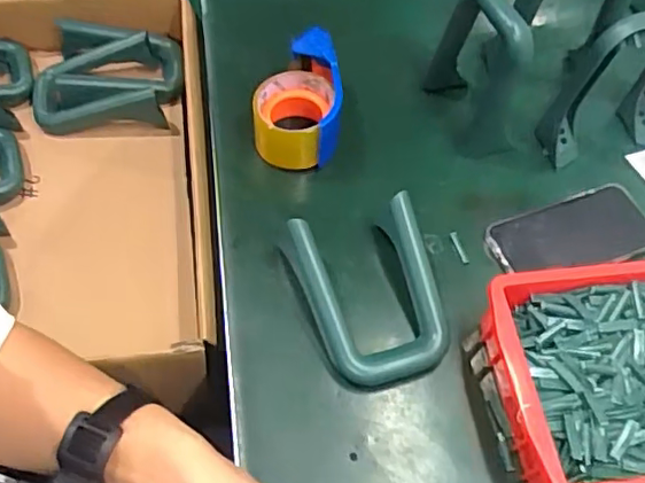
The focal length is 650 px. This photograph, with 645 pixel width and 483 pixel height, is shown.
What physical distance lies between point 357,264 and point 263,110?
188 mm

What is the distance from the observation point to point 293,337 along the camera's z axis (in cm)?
59.5

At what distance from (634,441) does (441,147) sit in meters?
0.339

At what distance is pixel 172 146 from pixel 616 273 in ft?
1.677

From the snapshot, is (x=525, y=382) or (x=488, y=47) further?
(x=488, y=47)

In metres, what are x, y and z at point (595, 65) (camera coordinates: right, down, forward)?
(0.261, -0.169, 0.638)

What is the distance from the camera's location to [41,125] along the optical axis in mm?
781

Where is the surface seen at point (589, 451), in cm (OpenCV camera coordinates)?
(20.4, 16.1, 51.1)

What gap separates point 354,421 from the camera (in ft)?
1.816

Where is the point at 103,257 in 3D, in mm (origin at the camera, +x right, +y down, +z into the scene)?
(-260, 19, 752)

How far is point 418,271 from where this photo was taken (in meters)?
0.586

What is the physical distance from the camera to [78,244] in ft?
2.439

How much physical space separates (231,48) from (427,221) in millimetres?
316

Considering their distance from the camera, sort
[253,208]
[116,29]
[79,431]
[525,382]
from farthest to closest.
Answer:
1. [116,29]
2. [253,208]
3. [525,382]
4. [79,431]

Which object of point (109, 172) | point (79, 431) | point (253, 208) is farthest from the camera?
point (109, 172)

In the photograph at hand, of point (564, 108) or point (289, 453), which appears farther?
point (564, 108)

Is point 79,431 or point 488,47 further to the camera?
point 488,47

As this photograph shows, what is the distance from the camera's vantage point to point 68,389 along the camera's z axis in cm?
43.1

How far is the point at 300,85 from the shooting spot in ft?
2.260

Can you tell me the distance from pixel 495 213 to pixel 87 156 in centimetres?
47.4

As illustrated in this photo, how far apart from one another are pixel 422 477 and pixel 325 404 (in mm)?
99

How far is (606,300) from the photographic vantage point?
0.573m

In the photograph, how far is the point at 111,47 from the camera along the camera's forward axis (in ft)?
2.755
